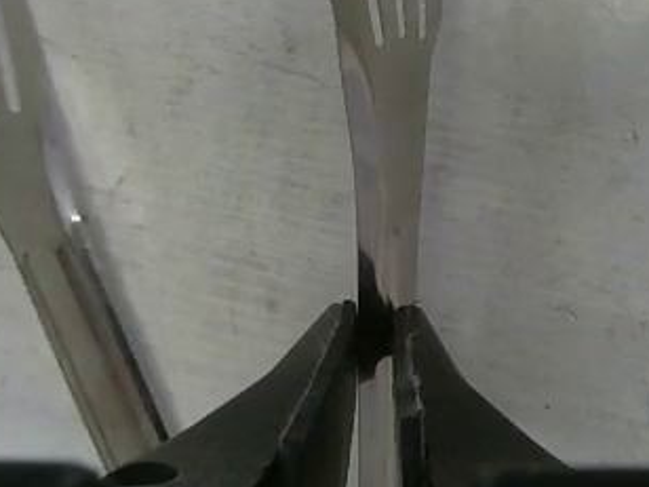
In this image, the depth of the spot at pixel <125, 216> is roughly 20.9 centimeters.
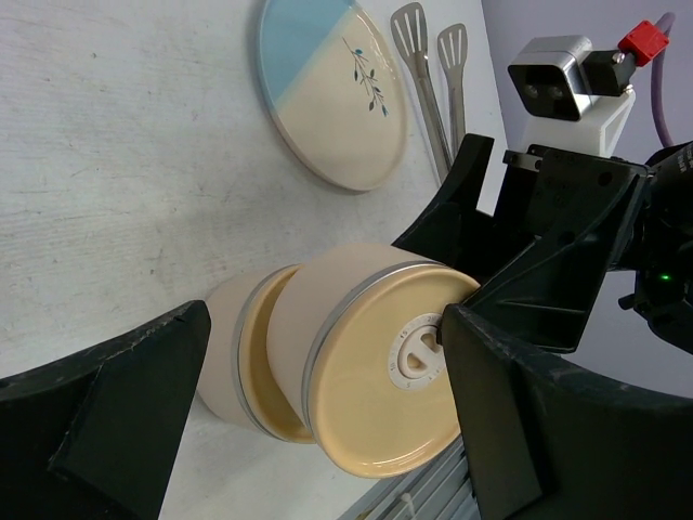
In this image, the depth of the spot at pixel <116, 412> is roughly 9.0 centimeters.
